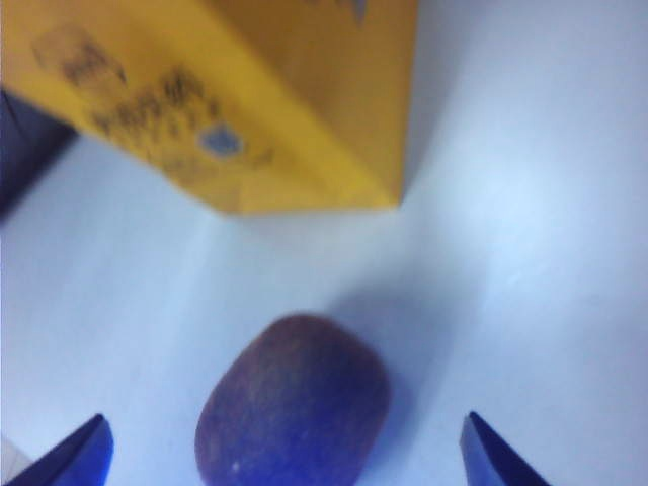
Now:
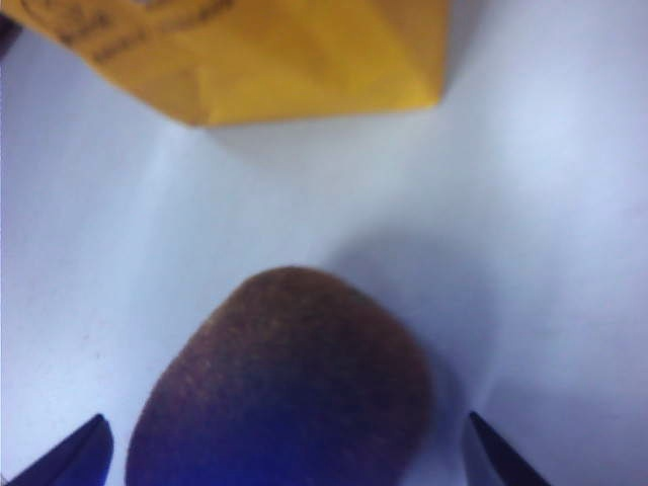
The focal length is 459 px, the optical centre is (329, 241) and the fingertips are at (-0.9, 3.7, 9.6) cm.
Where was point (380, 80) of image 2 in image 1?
[359, 194]
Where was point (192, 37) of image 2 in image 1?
[244, 175]
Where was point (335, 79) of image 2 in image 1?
[331, 194]
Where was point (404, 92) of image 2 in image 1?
[375, 201]
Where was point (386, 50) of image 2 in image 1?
[362, 179]
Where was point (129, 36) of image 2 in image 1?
[206, 173]
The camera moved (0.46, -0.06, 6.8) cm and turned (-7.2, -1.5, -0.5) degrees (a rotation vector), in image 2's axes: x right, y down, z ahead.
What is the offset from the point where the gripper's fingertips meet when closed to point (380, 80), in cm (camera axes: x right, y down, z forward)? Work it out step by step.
Match in image 1: (359, 194)
Lens distortion: small
Without the rotation = (359, 194) rotated by (7.2, 1.5, 0.5) degrees = (373, 135)
Shift in y = 135 - 80 = 55 px
Pixels from centre = 135 - 241 = -106 px
Depth = (focal length · move down - pixels from centre · move ahead) / shift = (459 · (-0.06) - (-106) · 6.8) / 55 = (-27.54 - (-720.8)) / 55 = 693.26 / 55 = 12.6 cm
Right of the camera = (x - centre x) · depth / focal length = (380 - 329) · 12.6 / 459 = 1.4 cm
Down from the camera = (y - centre y) · depth / focal length = (80 - 241) · 12.6 / 459 = -4.4 cm
From the fingertips = (right, down, depth) - fingertips = (1.4, -4.4, 12.6) - (-0.9, 3.7, 9.6) = (2.3, -8.1, 3.0) cm
Between the fingers? no
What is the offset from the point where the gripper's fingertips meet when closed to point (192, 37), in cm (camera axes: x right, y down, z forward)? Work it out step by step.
Match in image 1: (244, 175)
Lens distortion: small
Without the rotation = (244, 175) rotated by (7.2, 1.5, 0.5) degrees = (255, 114)
Shift in y = 114 - 37 = 77 px
Pixels from centre = 114 - 241 = -127 px
Depth = (focal length · move down - pixels from centre · move ahead) / shift = (459 · (-0.06) - (-127) · 6.8) / 77 = (-27.54 - (-863.6)) / 77 = 836.06 / 77 = 10.9 cm
Right of the camera = (x - centre x) · depth / focal length = (192 - 329) · 10.9 / 459 = -3.3 cm
Down from the camera = (y - centre y) · depth / focal length = (37 - 241) · 10.9 / 459 = -4.8 cm
From the fingertips = (right, down, depth) - fingertips = (-3.3, -4.8, 10.9) - (-0.9, 3.7, 9.6) = (-2.4, -8.5, 1.3) cm
Between the fingers? no
